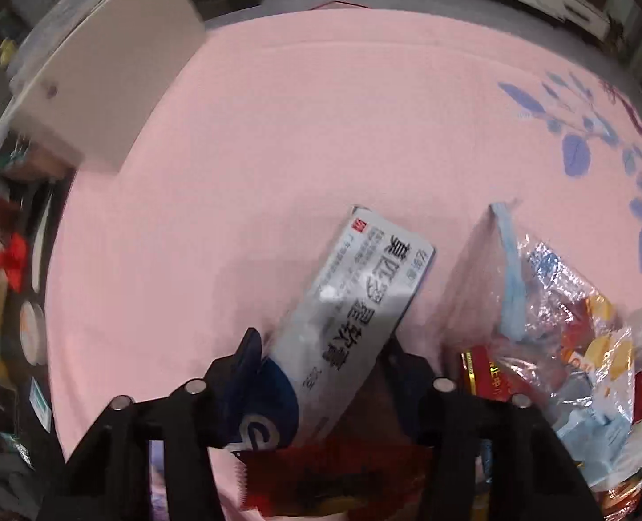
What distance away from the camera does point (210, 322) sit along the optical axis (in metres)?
0.137

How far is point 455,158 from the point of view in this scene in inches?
5.47

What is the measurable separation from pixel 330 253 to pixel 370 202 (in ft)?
0.133

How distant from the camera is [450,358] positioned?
0.117 metres

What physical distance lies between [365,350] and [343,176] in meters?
0.091

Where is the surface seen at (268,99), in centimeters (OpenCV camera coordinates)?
(-3.7, -11.2, 16.5)

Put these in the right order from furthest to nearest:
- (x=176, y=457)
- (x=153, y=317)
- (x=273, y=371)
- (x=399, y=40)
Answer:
1. (x=399, y=40)
2. (x=153, y=317)
3. (x=273, y=371)
4. (x=176, y=457)

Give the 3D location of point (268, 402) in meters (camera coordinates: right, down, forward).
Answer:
(-0.022, 0.060, 0.103)

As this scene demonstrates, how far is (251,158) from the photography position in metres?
0.155

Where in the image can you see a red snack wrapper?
(326, 478)

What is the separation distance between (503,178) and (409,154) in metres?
0.061

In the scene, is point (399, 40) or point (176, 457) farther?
point (399, 40)

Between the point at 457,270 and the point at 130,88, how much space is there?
295mm

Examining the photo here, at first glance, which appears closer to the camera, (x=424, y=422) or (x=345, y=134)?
(x=424, y=422)

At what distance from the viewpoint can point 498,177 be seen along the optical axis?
133mm

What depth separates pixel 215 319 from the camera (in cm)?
13.7

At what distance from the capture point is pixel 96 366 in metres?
0.141

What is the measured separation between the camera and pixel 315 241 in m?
0.139
